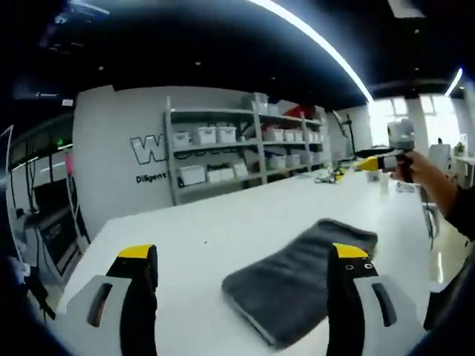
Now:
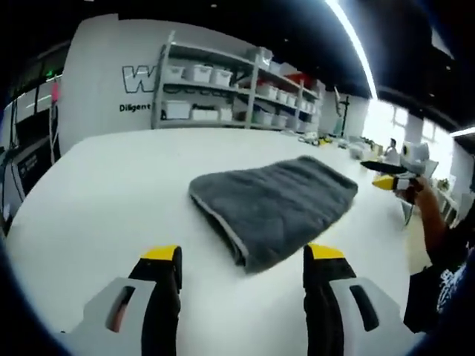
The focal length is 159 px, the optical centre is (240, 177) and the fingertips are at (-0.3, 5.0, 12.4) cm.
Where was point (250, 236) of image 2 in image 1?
[276, 328]
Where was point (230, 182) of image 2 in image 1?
[256, 278]
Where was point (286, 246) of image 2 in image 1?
[307, 326]
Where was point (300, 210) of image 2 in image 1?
[318, 291]
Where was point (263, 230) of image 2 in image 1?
[287, 320]
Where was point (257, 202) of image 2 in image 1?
[280, 294]
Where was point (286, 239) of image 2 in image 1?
[307, 320]
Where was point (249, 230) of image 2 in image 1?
[275, 323]
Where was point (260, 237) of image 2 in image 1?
[284, 327]
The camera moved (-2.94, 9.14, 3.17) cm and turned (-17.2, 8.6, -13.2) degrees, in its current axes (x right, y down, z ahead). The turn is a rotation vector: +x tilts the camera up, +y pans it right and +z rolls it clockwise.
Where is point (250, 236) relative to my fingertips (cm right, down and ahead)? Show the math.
Match in image 1: (276, 328)
Lens distortion: large, but it has little effect on this depth
Corrected for the turn = (276, 328) rotated by (17.2, -8.6, 13.2) degrees = (224, 256)
Disparity in x = 224 − 250 = -26 px
Pixels from centre = 224 − 240 = -16 px
Depth = (focal length × move right − pixels from centre × move ahead) ÷ disparity = (159 × (-2.94) − (-16) × 3.17) ÷ (-26) = (-467.46 − (-50.72)) ÷ (-26) = -416.74 ÷ (-26) = 16.0 cm
Right of the camera ≈ 1.1 cm
Down from the camera ≈ 6.2 cm
From the fingertips = (right, down, depth) − fingertips = (1.1, 6.2, 16.0) − (-0.3, 5.0, 12.4) = (1.4, 1.2, 3.6) cm
Between the fingers? no
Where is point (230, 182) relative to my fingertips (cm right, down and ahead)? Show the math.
Match in image 1: (256, 278)
Lens distortion: too large to triangulate
Depth ≈ 25.8 cm
Right of the camera = (x − centre x) × depth ÷ focal length = (230 − 240) × 25.8 ÷ 159 = -1.6 cm
Down from the camera = (y − centre y) × depth ÷ focal length = (182 − 177) × 25.8 ÷ 159 = 0.8 cm
From the fingertips = (right, down, depth) − fingertips = (-1.6, 0.8, 25.8) − (-0.3, 5.0, 12.4) = (-1.3, -4.2, 13.4) cm
Between the fingers? no
